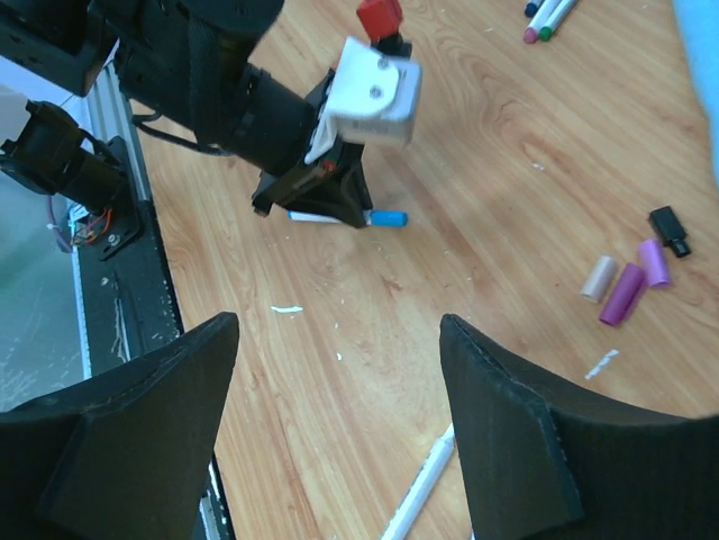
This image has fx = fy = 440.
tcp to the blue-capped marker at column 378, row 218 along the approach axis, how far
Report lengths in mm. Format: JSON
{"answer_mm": 194}
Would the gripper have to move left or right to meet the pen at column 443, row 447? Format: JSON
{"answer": "right"}
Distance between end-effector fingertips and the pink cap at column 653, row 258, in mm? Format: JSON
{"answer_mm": 234}
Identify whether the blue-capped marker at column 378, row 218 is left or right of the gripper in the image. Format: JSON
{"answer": "right"}
